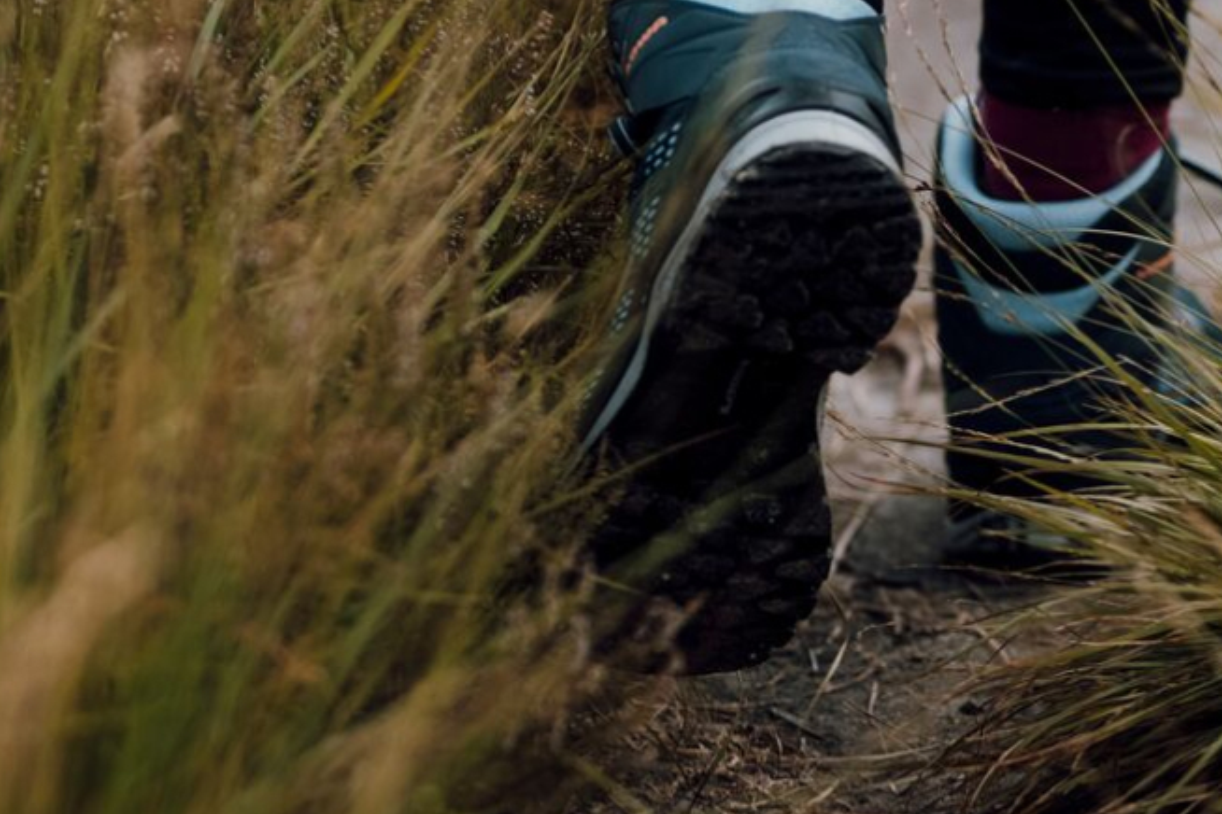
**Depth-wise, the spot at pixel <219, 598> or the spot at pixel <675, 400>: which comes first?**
the spot at pixel <219, 598>

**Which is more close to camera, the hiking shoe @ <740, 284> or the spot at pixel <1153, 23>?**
the hiking shoe @ <740, 284>

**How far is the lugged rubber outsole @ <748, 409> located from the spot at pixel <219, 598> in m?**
0.24 metres

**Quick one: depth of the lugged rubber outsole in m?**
1.23 metres

